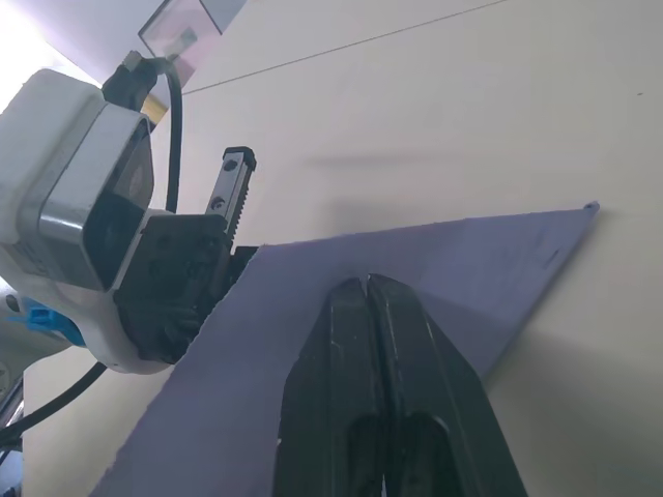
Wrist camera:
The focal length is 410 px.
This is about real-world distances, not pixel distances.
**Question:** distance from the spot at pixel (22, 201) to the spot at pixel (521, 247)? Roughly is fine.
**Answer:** I'd say 12 cm.

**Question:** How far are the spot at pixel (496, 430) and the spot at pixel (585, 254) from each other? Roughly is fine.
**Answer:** Around 8 cm.

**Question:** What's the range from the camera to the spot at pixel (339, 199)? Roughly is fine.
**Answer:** Somewhere near 22 cm.

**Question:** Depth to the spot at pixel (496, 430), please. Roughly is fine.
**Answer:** It's roughly 6 cm from the lens.

